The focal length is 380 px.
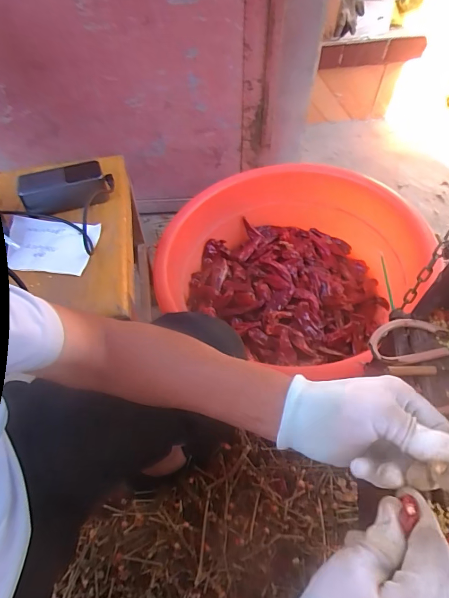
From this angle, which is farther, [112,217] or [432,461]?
[112,217]

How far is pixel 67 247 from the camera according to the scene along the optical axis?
0.560 metres

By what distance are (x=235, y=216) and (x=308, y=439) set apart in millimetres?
795

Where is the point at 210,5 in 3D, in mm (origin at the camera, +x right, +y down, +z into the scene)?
(-28, -591, 761)

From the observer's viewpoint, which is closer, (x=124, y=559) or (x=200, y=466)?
(x=124, y=559)

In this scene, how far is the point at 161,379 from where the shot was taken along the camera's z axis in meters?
0.359

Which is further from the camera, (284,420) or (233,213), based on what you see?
(233,213)

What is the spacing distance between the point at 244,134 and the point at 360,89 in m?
0.585

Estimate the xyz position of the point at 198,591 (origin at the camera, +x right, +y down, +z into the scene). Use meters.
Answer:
(-0.042, 0.473, 0.611)

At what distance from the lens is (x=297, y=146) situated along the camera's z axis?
1110 mm

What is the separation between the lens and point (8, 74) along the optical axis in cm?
85.5

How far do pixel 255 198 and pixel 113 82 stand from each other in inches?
17.03

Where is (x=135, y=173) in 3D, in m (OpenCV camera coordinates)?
(-0.253, -0.357, 1.076)

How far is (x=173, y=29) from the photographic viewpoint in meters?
0.793

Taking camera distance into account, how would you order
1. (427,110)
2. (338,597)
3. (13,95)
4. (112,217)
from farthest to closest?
(427,110)
(13,95)
(112,217)
(338,597)

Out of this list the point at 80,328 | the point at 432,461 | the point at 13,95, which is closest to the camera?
the point at 432,461

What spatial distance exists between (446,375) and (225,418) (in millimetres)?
250

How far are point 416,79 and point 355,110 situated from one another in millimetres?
280

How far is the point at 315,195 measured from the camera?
96.6 centimetres

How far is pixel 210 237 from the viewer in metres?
1.005

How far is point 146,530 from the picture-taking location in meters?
0.660

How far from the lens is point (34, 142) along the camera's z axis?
0.982 metres

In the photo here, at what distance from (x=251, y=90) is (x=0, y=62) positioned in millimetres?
567
